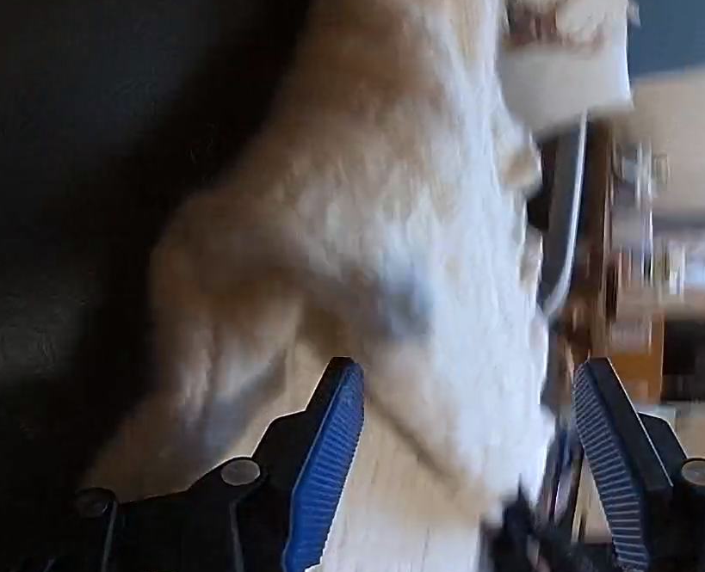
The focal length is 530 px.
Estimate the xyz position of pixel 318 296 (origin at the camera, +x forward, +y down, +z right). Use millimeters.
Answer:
(123, 2, -8)

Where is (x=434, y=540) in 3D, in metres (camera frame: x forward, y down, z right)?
(0.263, 0.139, 0.038)

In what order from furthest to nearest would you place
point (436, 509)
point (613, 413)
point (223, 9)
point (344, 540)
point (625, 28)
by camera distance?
1. point (625, 28)
2. point (436, 509)
3. point (344, 540)
4. point (223, 9)
5. point (613, 413)

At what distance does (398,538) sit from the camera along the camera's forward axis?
220 mm

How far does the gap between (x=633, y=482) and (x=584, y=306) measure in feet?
4.745

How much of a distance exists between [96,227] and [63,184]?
1.2 centimetres

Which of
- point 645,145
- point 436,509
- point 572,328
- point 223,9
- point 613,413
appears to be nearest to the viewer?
point 613,413

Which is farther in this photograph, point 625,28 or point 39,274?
point 625,28

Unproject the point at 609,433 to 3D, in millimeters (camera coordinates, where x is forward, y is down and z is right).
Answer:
(81, 27, 43)

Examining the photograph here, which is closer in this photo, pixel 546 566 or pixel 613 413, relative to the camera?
pixel 613 413

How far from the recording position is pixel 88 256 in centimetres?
10.1

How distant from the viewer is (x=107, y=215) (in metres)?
0.105

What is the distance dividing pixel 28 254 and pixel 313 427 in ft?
0.209

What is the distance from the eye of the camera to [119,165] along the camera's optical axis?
0.107m

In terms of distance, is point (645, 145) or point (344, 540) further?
point (645, 145)

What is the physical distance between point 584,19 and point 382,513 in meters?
0.706

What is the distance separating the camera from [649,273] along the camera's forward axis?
1370 mm

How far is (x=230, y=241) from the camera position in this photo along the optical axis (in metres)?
0.103

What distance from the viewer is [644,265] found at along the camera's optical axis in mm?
1349

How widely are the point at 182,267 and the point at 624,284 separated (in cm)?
154.0

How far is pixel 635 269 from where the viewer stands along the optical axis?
1.368m

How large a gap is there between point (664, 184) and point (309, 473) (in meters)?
1.678

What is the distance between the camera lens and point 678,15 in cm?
69.8
